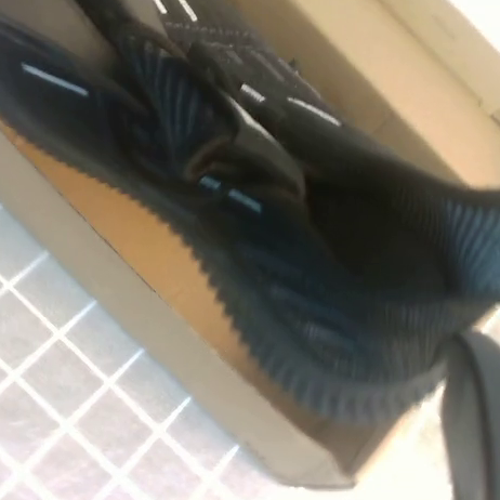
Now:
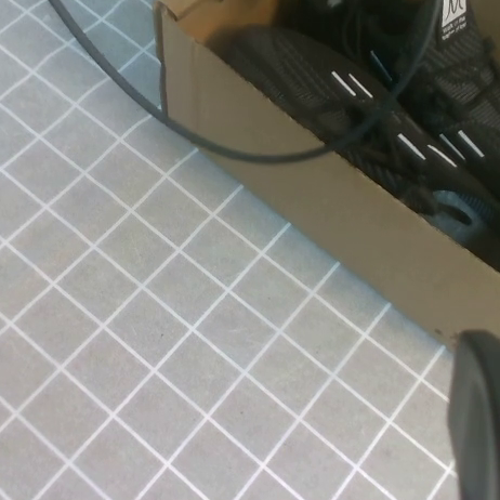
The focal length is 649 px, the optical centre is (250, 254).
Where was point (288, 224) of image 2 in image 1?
[93, 302]
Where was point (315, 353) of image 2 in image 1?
[102, 451]
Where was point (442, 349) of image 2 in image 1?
[235, 449]
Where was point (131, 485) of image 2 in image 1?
out of view
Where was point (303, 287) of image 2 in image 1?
[100, 375]
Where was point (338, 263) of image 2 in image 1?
[141, 350]
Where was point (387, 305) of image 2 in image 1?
[188, 399]
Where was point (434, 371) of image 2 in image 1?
[224, 473]
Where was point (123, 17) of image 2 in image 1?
out of view
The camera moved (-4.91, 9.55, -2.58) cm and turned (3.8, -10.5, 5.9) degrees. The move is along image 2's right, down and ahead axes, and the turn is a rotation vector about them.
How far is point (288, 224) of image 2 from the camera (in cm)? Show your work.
In image 1: (93, 302)
Lens distortion: small
Without the rotation = (93, 302) rotated by (-3.8, 10.5, -5.9) degrees = (222, 353)
Disparity in y = 353 - 224 = 129 px
Pixels from centre = 353 - 254 = 99 px
Depth = (focal length * move down - pixels from centre * move ahead) / disparity = (649 * 9.55 - 99 * (-2.58)) / 129 = (6197.95 - (-255.42)) / 129 = 6453.37 / 129 = 50.0 cm
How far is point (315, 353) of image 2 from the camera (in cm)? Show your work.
In image 1: (102, 451)
Lens distortion: small
Without the rotation = (102, 451) rotated by (-3.8, 10.5, -5.9) degrees = (244, 502)
Disparity in y = 502 - 353 = 149 px
Pixels from centre = 502 - 254 = 248 px
Depth = (focal length * move down - pixels from centre * move ahead) / disparity = (649 * 9.55 - 248 * (-2.58)) / 149 = (6197.95 - (-639.84)) / 149 = 6837.79 / 149 = 45.9 cm
